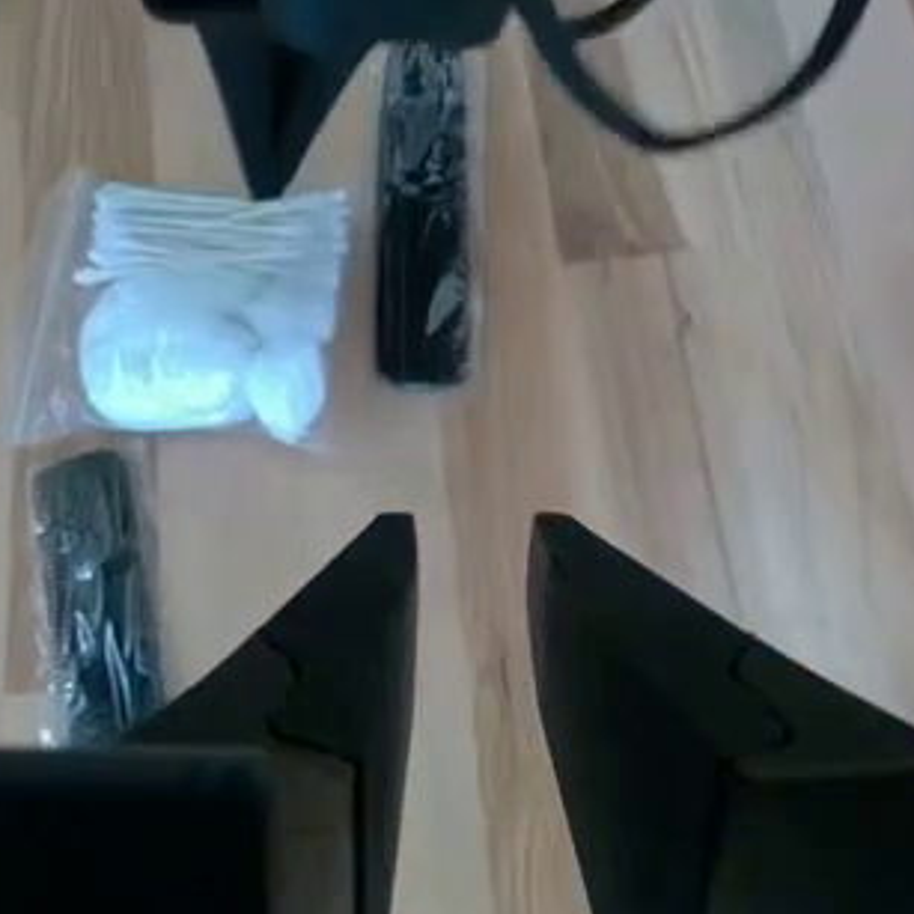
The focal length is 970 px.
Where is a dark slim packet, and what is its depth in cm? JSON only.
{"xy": [427, 203], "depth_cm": 31.5}
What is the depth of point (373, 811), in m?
0.07
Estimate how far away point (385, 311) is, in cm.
30.5
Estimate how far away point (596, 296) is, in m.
0.30
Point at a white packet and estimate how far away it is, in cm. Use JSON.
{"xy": [197, 311], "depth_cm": 28.7}
